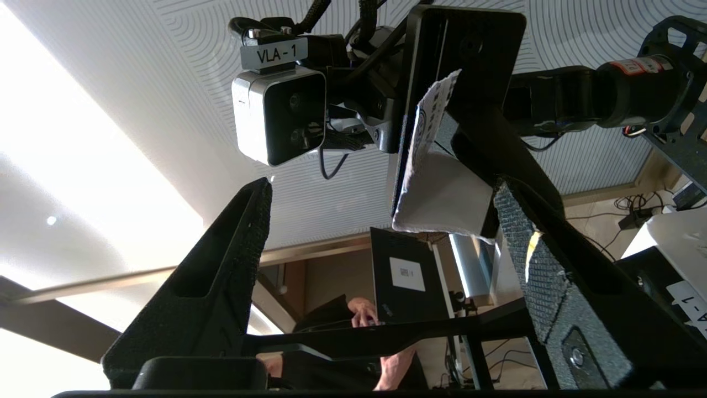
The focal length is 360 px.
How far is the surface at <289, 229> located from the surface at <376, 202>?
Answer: around 28.7 cm
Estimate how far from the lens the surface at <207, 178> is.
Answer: around 96.1 cm
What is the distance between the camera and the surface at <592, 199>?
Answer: around 105.4 cm
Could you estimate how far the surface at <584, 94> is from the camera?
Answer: around 42.1 cm
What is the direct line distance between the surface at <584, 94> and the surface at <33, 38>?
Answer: around 96.2 cm
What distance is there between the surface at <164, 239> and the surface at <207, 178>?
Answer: around 30.3 cm
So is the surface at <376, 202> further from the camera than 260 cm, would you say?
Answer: no
